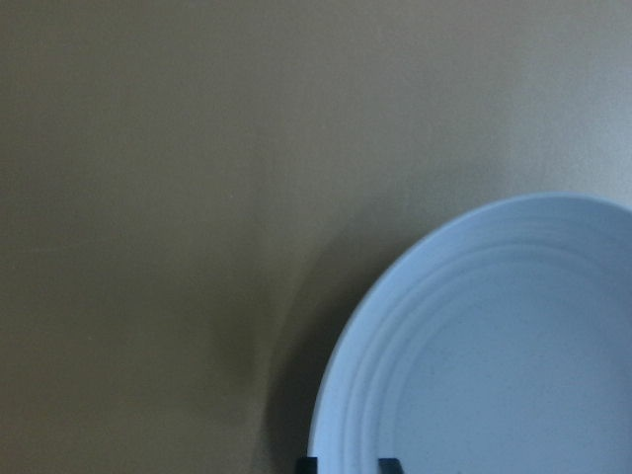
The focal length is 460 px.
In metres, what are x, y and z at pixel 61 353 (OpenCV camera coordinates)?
(-0.103, 0.046, 0.185)

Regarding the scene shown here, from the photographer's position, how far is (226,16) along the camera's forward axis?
21.4cm

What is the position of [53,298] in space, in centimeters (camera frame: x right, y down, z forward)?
(-10.6, 2.4, 18.5)

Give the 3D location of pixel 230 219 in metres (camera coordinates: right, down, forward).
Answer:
(-0.039, -0.009, 0.209)

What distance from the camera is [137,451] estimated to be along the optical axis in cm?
19.2

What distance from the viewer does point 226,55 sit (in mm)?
213

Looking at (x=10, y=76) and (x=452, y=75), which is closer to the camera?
(x=10, y=76)

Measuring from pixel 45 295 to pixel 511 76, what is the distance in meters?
0.260

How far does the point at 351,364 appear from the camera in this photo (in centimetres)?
19.4

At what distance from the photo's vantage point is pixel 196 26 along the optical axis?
20.9 centimetres

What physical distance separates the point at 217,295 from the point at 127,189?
0.060 meters

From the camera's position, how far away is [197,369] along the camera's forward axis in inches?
7.91

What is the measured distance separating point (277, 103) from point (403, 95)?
0.225ft

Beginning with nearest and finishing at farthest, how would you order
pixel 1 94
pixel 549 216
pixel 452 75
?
pixel 1 94 < pixel 549 216 < pixel 452 75

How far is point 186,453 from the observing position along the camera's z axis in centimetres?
19.8

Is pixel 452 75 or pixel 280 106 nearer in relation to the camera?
pixel 280 106

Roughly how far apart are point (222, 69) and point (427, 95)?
0.108 metres

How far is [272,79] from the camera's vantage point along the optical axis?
22.0cm

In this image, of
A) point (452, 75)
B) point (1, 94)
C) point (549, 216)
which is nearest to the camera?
point (1, 94)

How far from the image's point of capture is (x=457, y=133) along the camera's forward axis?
0.817 ft

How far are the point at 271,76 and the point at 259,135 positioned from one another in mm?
30

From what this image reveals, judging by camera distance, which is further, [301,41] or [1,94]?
[301,41]

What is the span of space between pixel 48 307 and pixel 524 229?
8.29 inches
